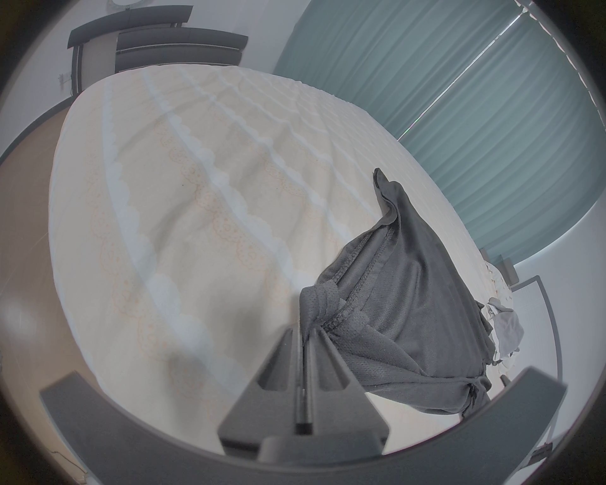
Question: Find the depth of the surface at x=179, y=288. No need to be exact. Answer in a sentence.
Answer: The depth of the surface at x=179, y=288 is 0.08 m.

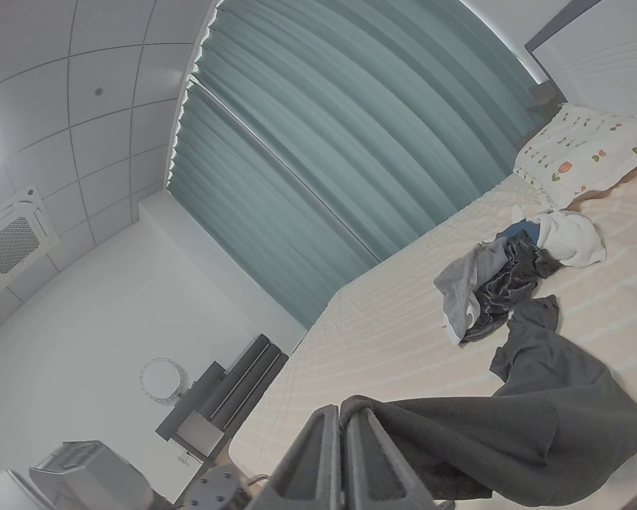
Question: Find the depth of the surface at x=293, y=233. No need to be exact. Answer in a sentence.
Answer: The depth of the surface at x=293, y=233 is 2.41 m.

